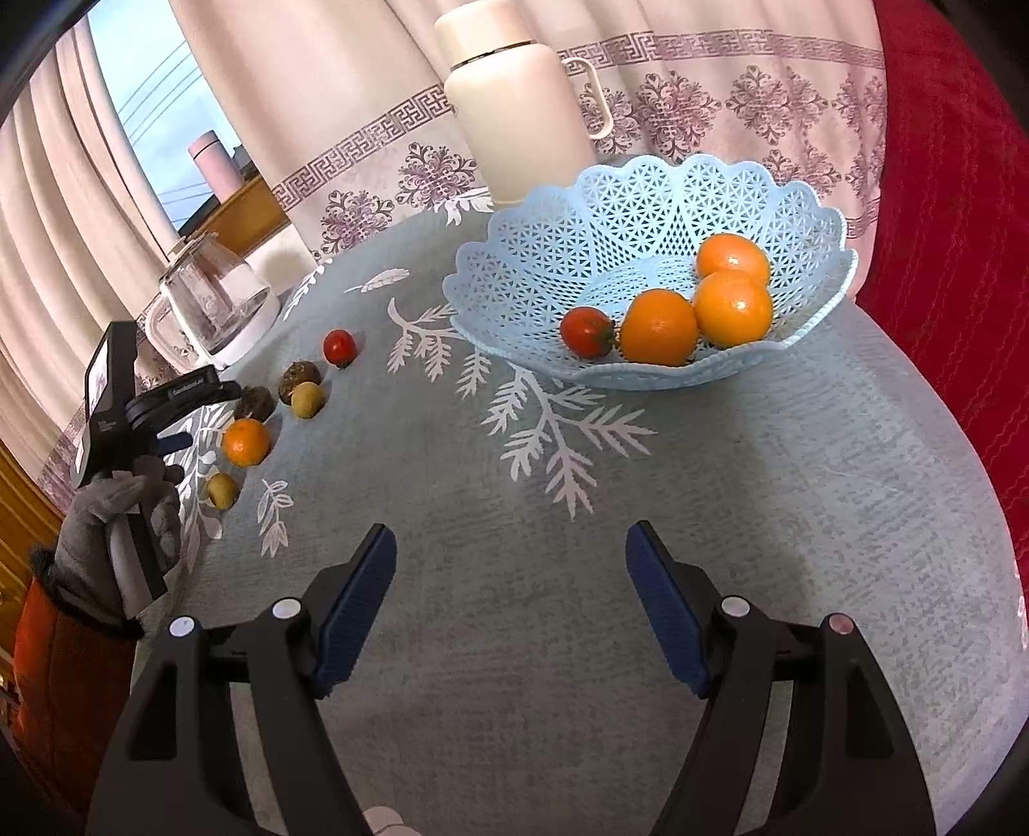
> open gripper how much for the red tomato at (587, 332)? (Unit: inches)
Approx. 1.1 inches
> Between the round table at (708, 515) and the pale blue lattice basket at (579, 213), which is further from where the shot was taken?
The pale blue lattice basket
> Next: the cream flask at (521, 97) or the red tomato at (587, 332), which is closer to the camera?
The red tomato
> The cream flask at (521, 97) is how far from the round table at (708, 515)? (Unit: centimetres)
Approx. 35.2 centimetres
